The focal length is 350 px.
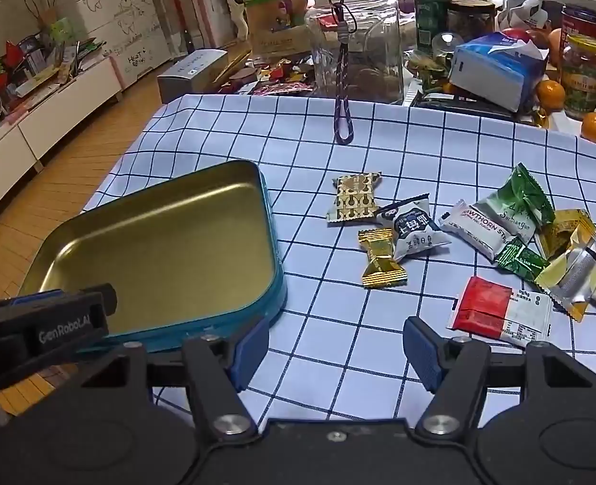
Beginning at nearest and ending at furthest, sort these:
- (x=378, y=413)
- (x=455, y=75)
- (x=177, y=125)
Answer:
(x=378, y=413) → (x=455, y=75) → (x=177, y=125)

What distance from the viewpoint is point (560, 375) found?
0.06m

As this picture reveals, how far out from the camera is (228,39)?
7.430ft

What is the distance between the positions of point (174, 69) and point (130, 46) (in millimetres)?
2025

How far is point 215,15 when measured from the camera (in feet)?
6.87

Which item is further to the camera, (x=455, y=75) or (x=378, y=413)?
(x=455, y=75)

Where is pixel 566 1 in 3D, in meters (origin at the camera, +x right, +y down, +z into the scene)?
(0.382, -0.359, 0.318)

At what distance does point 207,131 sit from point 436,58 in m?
0.37

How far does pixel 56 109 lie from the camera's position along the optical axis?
150.4 cm

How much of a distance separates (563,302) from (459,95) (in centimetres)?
31.9

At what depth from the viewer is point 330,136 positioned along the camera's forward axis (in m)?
0.40

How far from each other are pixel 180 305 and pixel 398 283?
190 millimetres

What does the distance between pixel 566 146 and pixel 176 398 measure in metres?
0.46

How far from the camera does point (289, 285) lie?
298mm

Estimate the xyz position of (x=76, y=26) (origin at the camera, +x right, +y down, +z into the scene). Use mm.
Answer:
(-1465, -1335, 1623)

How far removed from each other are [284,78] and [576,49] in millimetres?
455

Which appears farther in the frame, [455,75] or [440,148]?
[455,75]

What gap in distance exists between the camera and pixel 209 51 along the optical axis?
591 millimetres

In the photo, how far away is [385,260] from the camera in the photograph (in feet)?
0.89

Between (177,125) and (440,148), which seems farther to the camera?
(177,125)

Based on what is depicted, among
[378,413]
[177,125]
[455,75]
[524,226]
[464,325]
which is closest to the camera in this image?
[378,413]

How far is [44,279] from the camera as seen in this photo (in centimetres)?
36.3

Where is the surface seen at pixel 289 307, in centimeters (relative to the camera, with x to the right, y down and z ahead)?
(-0.7, 5.2, 28.3)
